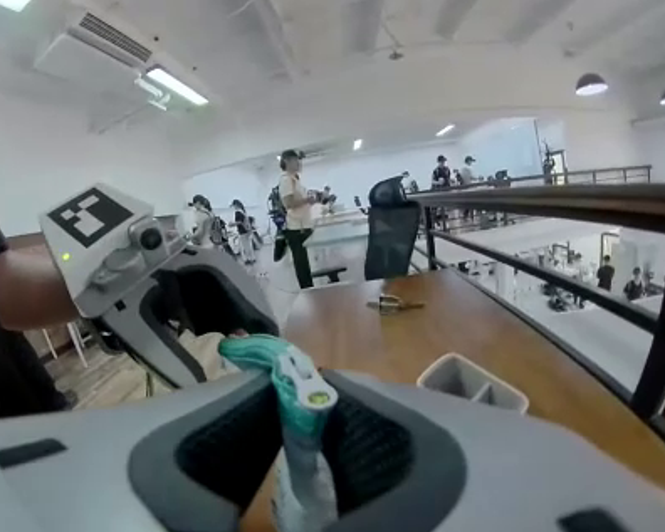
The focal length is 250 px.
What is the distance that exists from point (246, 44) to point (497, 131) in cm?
493.4

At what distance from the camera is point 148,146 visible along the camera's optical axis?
11.354 ft

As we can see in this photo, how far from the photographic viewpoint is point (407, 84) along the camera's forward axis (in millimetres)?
3709

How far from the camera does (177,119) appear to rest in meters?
3.897

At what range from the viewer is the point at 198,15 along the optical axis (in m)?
1.772

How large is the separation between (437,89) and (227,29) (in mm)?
3492

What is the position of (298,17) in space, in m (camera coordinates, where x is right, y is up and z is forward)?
(-0.349, 3.171, 2.346)

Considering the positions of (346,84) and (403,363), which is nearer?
(403,363)

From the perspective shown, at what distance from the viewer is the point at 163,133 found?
150.40 inches

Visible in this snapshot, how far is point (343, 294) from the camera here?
96.7cm

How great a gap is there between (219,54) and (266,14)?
1017mm

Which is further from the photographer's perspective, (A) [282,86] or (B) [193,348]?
(A) [282,86]

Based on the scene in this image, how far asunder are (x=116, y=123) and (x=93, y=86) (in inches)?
43.03

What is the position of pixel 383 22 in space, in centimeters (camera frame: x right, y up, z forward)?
(84.5, 342.8, 268.1)

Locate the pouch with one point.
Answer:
[298, 443]

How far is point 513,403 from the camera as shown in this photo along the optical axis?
0.283 metres

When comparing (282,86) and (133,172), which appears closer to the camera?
(133,172)

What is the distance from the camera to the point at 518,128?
14.269ft
